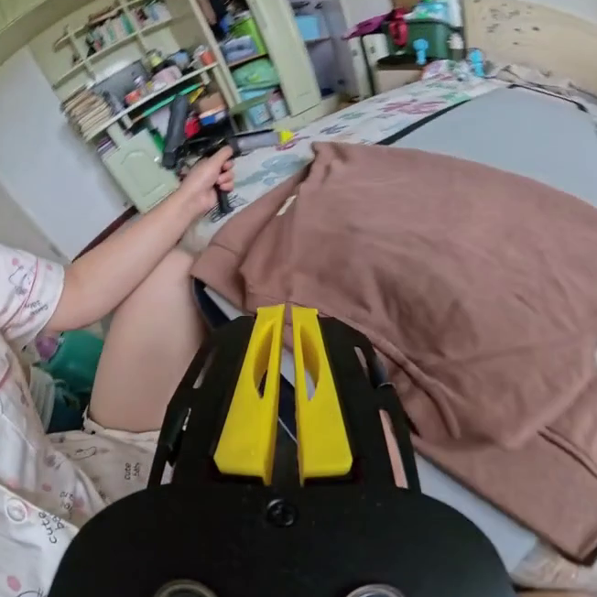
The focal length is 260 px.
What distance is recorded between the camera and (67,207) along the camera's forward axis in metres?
1.884

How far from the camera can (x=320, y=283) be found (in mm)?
269

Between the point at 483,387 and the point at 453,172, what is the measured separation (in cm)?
32.4

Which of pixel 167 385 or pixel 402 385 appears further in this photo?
pixel 167 385

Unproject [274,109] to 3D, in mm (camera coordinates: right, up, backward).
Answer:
(-222, 1907, -2217)

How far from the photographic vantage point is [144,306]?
330 mm

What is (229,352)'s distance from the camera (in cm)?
9.0

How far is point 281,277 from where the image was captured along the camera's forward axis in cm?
29.3

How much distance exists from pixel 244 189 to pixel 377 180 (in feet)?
1.002

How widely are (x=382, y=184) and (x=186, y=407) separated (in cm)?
38.6

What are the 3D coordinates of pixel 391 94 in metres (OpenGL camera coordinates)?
(0.398, 0.863, -0.867)

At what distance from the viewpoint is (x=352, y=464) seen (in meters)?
0.059

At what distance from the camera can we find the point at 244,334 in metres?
0.099

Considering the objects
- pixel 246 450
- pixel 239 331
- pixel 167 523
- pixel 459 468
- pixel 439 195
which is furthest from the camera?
pixel 439 195

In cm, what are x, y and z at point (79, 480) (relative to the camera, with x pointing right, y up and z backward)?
(-23.2, -18.9, -16.6)

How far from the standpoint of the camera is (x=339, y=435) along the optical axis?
0.209 feet

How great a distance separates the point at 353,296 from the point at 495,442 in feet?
0.564

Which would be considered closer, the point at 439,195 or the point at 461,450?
the point at 461,450

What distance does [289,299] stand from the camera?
266 mm

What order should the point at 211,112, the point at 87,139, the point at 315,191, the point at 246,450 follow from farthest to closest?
the point at 211,112, the point at 87,139, the point at 315,191, the point at 246,450

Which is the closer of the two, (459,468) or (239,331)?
(239,331)

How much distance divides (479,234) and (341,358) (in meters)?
0.256

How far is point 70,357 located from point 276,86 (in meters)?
2.766
